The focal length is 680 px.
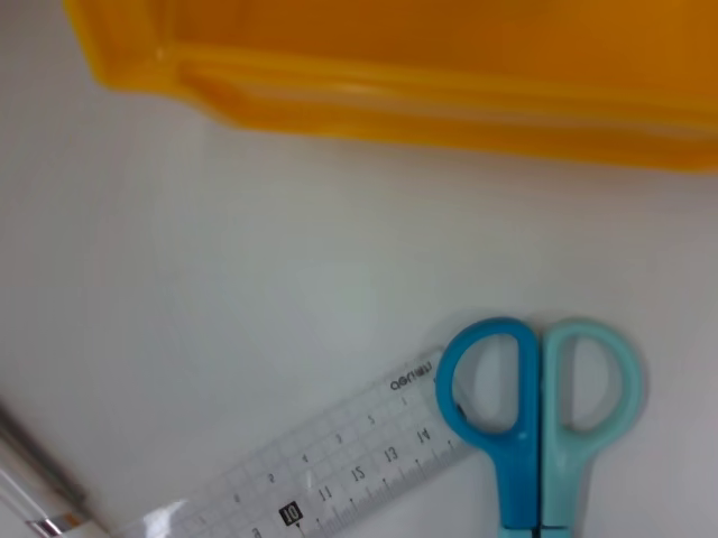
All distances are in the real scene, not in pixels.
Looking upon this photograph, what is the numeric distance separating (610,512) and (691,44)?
0.404 feet

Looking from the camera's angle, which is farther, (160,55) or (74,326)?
(74,326)

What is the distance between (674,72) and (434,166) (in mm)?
64

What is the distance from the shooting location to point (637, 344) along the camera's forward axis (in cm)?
18.2

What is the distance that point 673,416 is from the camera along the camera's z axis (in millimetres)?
182

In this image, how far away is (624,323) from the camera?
182mm

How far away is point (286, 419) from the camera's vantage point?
184mm

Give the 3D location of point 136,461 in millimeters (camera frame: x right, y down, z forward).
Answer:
(-62, 51, 185)

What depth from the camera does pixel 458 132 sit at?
14.8cm

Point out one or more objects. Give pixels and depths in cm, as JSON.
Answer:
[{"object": "ruler", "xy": [314, 471], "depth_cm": 18.3}]

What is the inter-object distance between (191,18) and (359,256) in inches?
2.97

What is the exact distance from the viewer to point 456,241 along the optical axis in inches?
7.16

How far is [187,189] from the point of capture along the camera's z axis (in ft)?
0.601

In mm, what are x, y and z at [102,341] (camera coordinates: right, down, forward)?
(-71, 19, 184)

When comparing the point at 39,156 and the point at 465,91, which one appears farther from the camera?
the point at 39,156

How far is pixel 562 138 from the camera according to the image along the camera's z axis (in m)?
0.146
